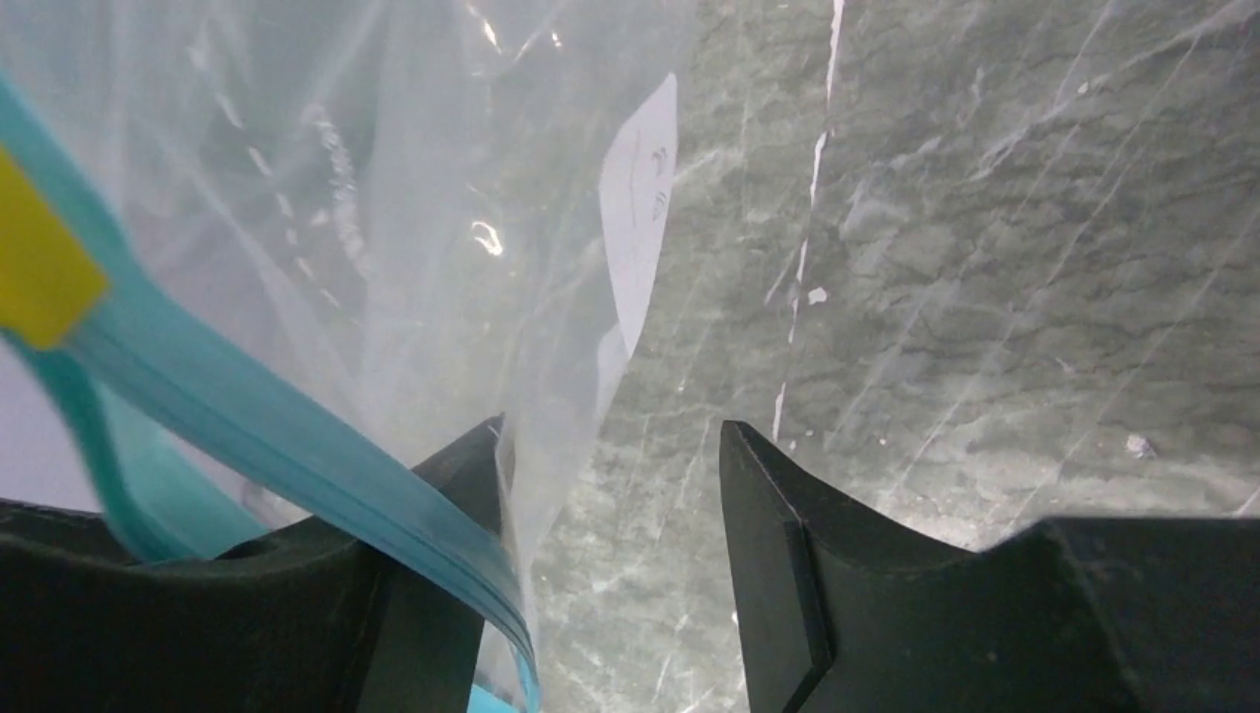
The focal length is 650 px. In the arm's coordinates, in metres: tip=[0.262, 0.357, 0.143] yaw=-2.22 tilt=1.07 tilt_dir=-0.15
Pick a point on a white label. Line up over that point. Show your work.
White label: at (638, 208)
Going straight down, the gripper lands at: (850, 403)
Gap right in the picture ~ -0.101 m
Gap up in the picture ~ 0.089 m
Picture right, in the arm's axes = (cos(yaw), sin(yaw)) = (cos(-2.22), sin(-2.22)) = (-0.605, -0.797)
Picture up, in the arm's axes = (-sin(yaw), cos(yaw)) = (0.797, -0.605)
Move = gap right * picture right + gap up * picture up = -0.101 * (-0.605, -0.797) + 0.089 * (0.797, -0.605) = (0.132, 0.027) m
New position = tip + move = (0.262, 0.357) + (0.132, 0.027) = (0.394, 0.384) m
Length of the move = sqrt(0.132**2 + 0.027**2) = 0.135 m
Lined up to begin with (within 0.02 m)? 0.135 >= 0.02, so no
